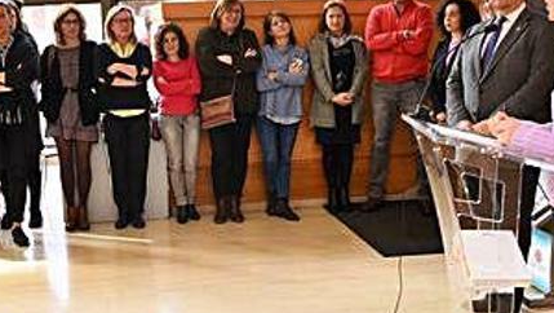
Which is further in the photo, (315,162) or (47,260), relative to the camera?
(315,162)

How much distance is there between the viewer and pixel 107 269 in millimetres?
5666

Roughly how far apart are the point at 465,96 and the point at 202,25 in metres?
2.78

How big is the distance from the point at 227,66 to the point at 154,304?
2.24 metres

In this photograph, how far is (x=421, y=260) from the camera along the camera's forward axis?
5.73 metres

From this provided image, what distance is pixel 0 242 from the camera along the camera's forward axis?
6343 mm

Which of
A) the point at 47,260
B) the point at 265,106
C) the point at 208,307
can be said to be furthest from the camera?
the point at 265,106

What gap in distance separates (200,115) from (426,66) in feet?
5.29

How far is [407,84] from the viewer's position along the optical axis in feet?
23.0

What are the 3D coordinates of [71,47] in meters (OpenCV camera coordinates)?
(-1.33, -0.70, 6.55)

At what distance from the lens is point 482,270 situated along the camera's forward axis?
2419 mm

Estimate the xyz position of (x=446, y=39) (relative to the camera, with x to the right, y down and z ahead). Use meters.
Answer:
(1.15, -0.79, 6.84)

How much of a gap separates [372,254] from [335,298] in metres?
0.94

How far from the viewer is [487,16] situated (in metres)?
5.03

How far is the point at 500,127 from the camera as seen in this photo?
2374 mm

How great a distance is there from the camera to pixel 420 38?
6922 mm

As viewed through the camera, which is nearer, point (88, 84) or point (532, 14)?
point (532, 14)

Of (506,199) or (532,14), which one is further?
(532,14)

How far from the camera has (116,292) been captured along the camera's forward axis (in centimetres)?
519

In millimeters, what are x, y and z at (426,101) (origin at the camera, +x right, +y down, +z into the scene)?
(915, -334, 6155)

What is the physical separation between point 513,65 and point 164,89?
3.05 m

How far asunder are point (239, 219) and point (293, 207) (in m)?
0.52

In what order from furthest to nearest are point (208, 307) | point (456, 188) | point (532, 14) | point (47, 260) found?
point (47, 260) > point (208, 307) > point (532, 14) > point (456, 188)
